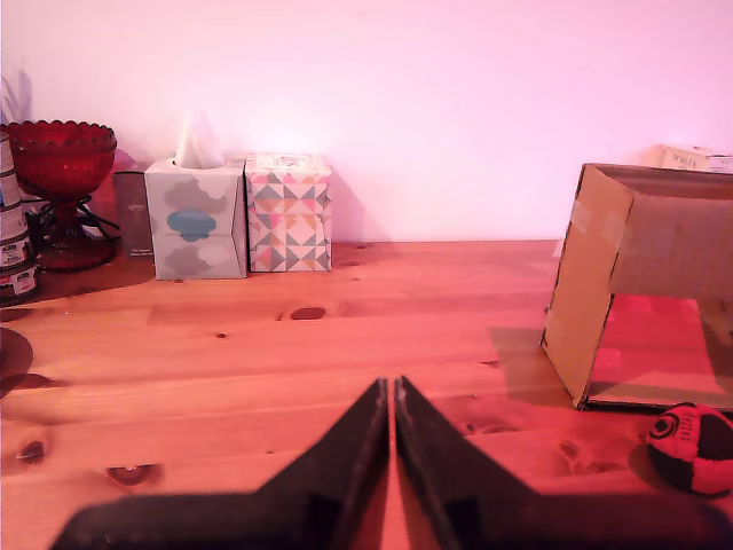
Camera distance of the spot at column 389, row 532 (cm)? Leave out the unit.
31.8
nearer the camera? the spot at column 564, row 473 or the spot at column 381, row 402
spot at column 381, row 402
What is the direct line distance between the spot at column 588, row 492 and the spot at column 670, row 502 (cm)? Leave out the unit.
33.9
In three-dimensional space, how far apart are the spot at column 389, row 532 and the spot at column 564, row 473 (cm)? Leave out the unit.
13.4
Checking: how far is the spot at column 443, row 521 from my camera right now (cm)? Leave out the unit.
7.1
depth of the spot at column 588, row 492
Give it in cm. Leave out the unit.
35.0
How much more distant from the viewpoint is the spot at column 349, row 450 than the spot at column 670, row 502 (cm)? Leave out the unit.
3.6
